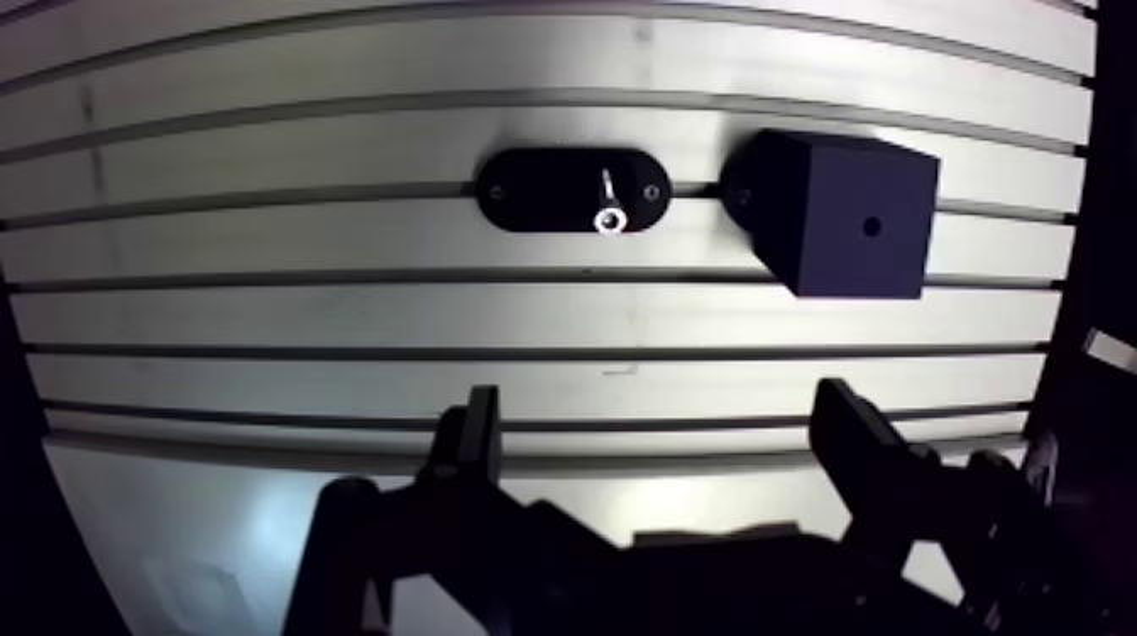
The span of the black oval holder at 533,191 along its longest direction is 10.7cm.
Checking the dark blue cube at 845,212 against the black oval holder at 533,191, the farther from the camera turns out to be the black oval holder.
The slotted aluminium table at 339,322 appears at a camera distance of 38.3cm.
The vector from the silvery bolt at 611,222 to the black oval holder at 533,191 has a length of 5.0cm.
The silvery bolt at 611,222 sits 30.8cm from the camera.
